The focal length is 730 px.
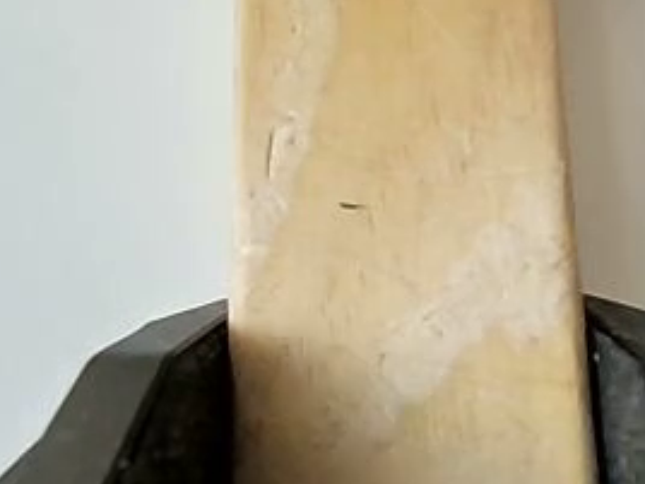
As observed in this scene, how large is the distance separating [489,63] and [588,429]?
4.2 cm

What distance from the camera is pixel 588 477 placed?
0.234 ft

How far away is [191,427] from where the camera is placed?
72 mm

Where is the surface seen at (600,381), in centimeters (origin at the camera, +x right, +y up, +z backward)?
(3.0, -1.5, -7.5)

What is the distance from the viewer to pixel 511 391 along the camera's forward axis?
7.4cm

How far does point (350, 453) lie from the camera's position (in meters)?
0.075

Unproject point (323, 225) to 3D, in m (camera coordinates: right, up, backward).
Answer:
(0.000, 0.002, -0.082)

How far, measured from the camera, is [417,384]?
7.5 centimetres

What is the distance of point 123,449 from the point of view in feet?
0.206

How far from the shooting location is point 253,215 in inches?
3.31

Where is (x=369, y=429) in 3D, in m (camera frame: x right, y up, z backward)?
(0.005, -0.020, -0.075)

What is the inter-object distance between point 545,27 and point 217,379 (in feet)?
0.178

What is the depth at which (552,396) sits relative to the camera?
0.073 metres

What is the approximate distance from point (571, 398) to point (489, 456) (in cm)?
1.0

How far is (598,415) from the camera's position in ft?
0.246

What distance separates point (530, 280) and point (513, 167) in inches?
0.51
